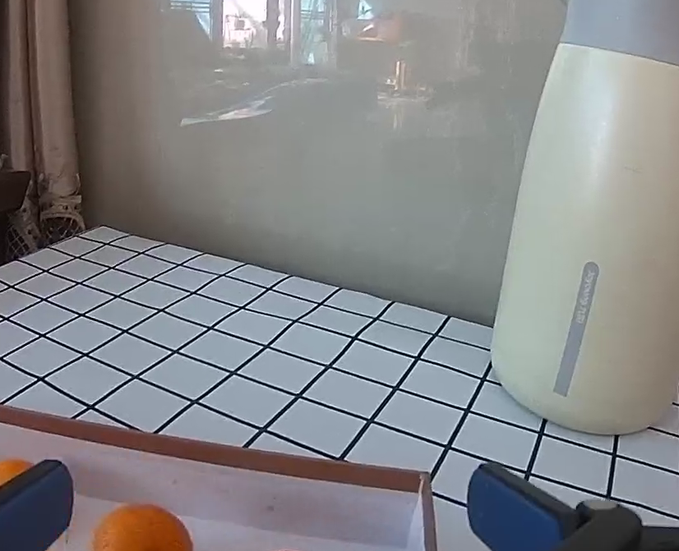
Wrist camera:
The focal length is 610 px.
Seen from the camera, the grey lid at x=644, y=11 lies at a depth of 271 mm.
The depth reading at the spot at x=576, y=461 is 321 mm.
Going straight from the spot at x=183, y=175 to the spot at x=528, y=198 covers 379 mm.
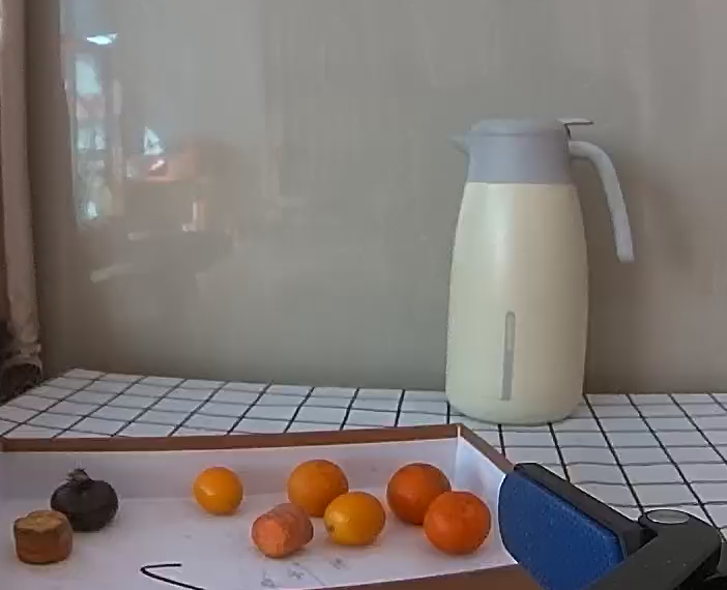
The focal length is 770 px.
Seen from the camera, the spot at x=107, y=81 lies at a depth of 856 mm.
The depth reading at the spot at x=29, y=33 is 859 mm.
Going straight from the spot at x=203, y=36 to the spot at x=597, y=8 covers 443 mm.
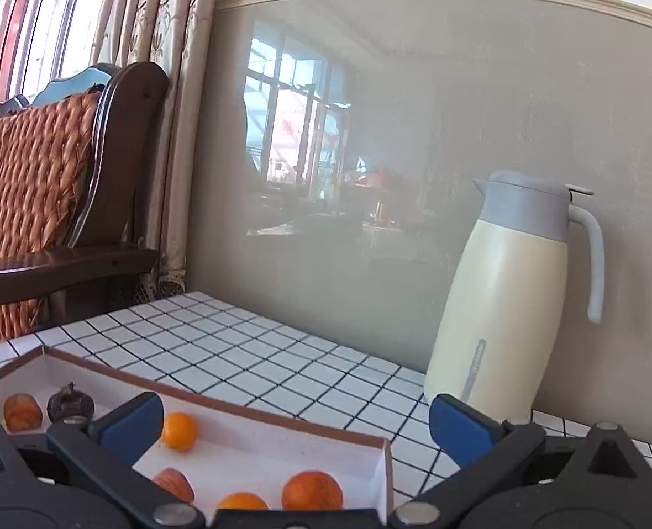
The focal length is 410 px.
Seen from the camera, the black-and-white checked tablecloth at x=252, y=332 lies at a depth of 582 mm.
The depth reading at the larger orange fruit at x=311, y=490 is 246 mm.
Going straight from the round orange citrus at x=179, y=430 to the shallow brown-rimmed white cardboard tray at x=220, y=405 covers 40 mm.
